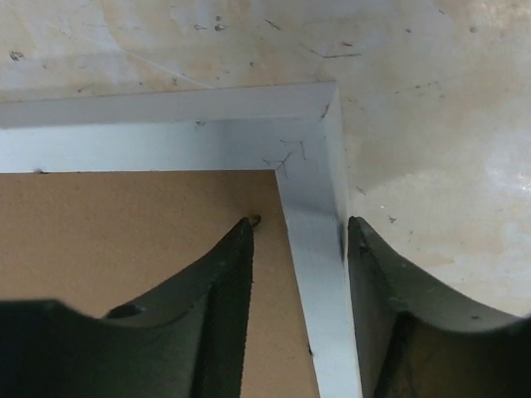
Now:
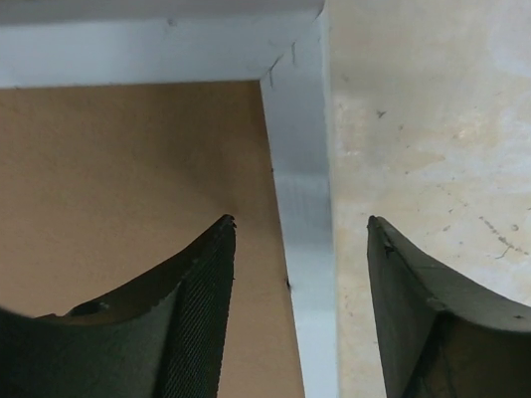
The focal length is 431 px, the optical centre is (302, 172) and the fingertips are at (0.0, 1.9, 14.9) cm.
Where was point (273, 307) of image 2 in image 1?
[298, 372]
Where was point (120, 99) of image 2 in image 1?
[160, 181]
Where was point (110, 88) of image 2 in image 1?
[152, 173]
